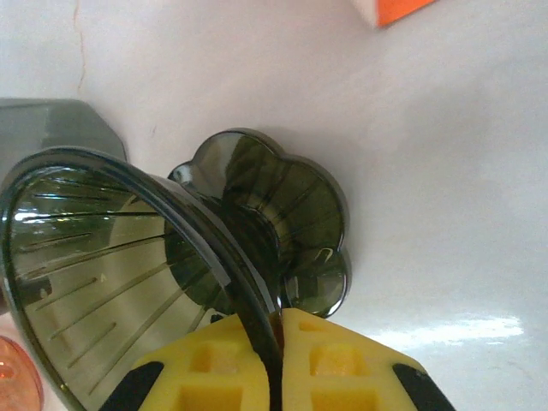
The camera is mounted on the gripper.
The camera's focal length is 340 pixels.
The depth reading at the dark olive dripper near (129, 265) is 0.139 metres.
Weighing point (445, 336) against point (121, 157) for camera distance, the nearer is point (445, 336).
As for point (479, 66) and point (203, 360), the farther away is point (479, 66).
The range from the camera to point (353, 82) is 0.134 metres.
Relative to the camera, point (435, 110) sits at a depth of 0.123 metres.
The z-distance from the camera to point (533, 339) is 0.126 metres.
